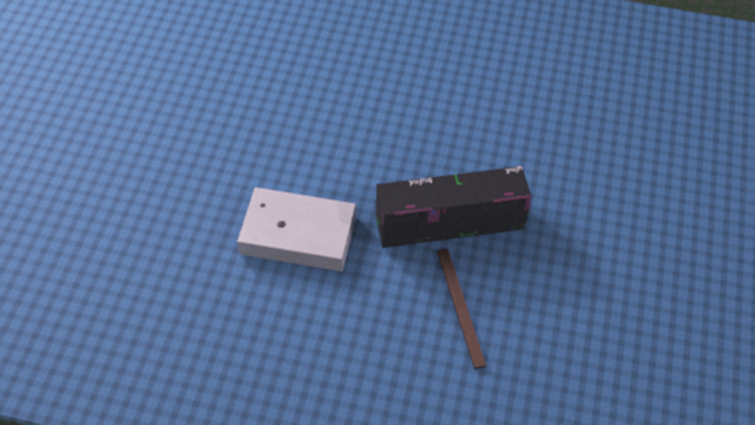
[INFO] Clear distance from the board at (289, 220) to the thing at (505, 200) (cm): 1.5 centimetres
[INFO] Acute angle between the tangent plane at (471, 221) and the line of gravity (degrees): 0°
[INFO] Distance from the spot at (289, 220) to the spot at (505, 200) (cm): 16.1 centimetres
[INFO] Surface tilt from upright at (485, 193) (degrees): 90°
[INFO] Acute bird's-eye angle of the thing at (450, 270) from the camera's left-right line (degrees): 77°
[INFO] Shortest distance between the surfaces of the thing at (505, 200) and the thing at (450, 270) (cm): 0.9 centimetres
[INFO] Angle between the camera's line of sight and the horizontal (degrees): 54°
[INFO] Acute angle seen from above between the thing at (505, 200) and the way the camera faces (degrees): 79°
